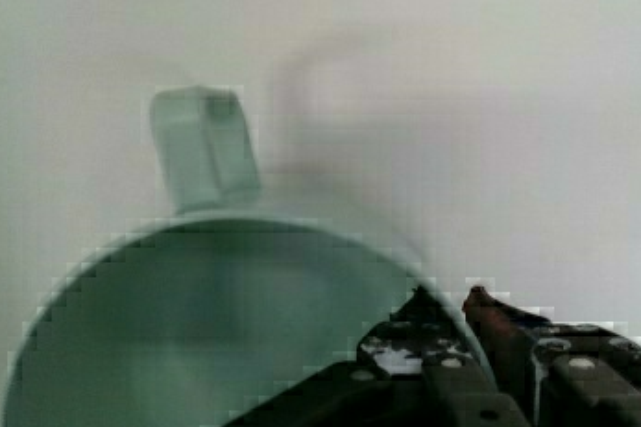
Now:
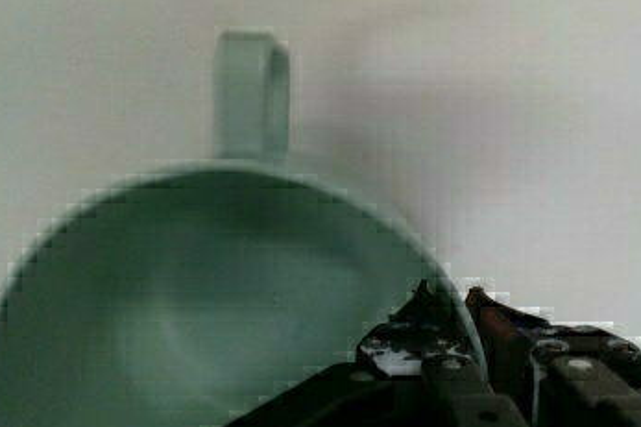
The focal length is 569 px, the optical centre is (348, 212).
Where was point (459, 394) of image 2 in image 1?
on the gripper
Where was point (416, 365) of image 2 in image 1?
on the gripper
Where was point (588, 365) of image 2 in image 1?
on the gripper
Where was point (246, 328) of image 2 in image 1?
out of view
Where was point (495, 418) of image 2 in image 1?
on the gripper
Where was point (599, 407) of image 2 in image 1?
on the gripper
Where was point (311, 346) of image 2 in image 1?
out of view
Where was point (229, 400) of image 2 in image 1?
out of view
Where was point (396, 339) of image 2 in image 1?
on the gripper
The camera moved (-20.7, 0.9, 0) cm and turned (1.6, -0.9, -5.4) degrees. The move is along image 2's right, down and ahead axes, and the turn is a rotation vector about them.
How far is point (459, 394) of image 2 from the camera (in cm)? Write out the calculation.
Match in image 1: it moves with the camera, so can't triangulate
Estimated depth: about 9.5 cm
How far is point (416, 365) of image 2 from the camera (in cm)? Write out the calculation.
Match in image 1: it moves with the camera, so can't triangulate
Estimated depth: about 11.3 cm
